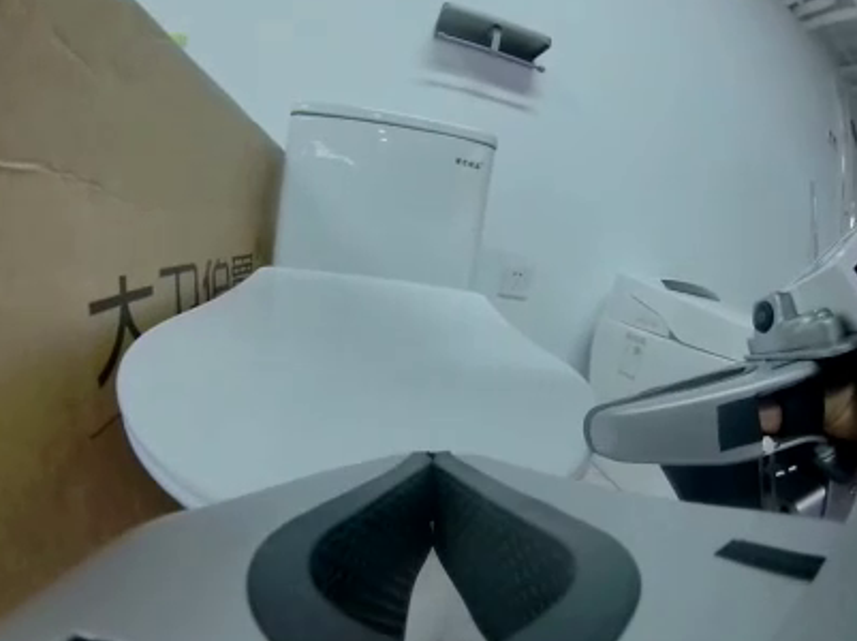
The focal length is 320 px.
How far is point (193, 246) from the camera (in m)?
0.298
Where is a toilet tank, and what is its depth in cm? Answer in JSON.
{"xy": [383, 195], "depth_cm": 50.8}
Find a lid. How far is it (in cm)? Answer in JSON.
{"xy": [304, 107], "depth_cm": 46.7}
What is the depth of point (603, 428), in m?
0.128
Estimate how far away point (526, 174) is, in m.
0.798
